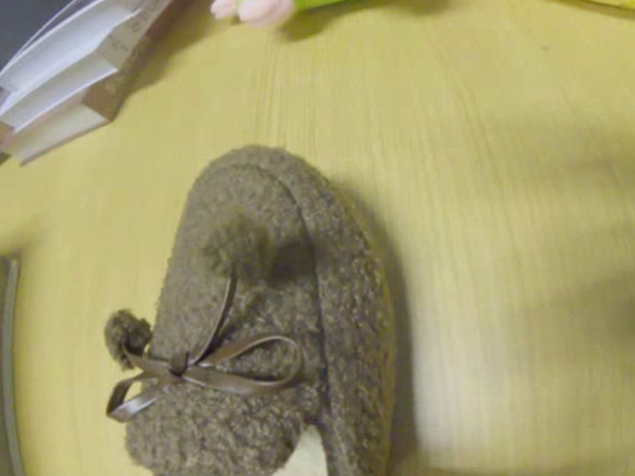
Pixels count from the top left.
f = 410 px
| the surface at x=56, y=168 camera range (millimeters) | 337 |
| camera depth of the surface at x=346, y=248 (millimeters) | 135 |
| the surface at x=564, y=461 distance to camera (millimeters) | 121 |
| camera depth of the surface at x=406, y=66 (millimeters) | 238 |
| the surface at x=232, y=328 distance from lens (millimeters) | 121 |
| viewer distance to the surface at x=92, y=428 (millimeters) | 207 |
